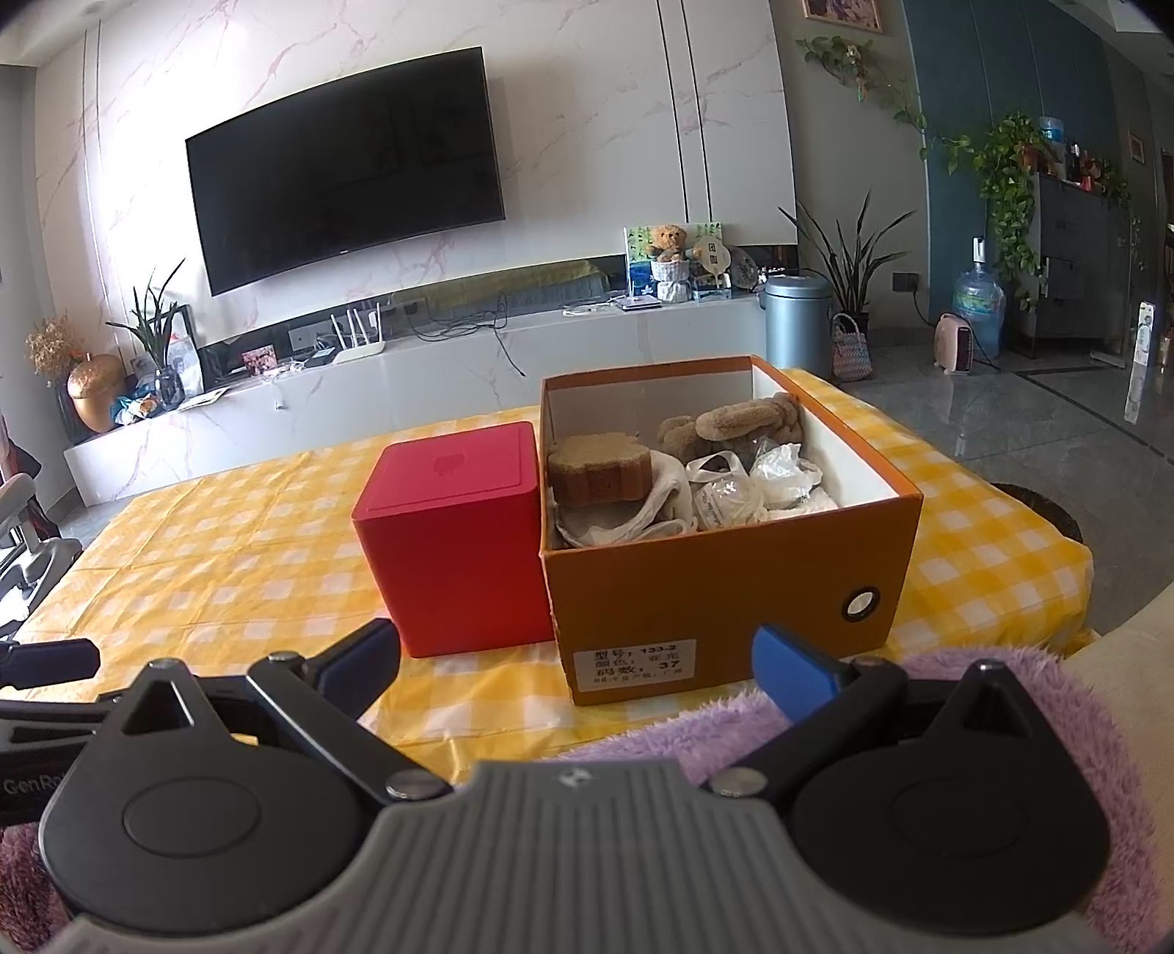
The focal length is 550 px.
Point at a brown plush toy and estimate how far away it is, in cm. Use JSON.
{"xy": [742, 426], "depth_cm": 40.1}
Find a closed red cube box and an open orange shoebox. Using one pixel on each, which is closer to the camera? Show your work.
Closed red cube box: at (456, 536), depth ≈ 31.9 cm
Open orange shoebox: at (727, 588), depth ≈ 27.3 cm
Compare the depths: 27.3 < 31.9
Closer: open orange shoebox
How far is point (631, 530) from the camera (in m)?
0.365
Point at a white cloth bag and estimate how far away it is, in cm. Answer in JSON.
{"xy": [646, 507], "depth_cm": 37.5}
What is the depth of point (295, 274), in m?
1.801
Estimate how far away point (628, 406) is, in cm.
51.9
